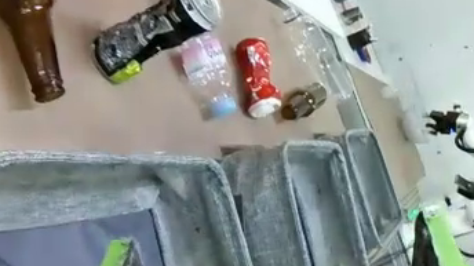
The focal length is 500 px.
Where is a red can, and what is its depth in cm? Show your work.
Location: (254, 54)
Endpoints: (251, 39), (265, 115)
Size in the image = sqrt((265 - 251)^2 + (115 - 39)^2) = 77 px
Physical size: about 12.5 cm
Depth = focal length * physical size / size in the image = 500 * 12.5 / 77 = 81.2 cm
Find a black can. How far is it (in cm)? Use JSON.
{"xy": [186, 13], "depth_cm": 42.7}
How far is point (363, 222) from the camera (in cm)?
84.2
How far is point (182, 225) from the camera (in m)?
0.479
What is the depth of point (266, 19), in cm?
101.9
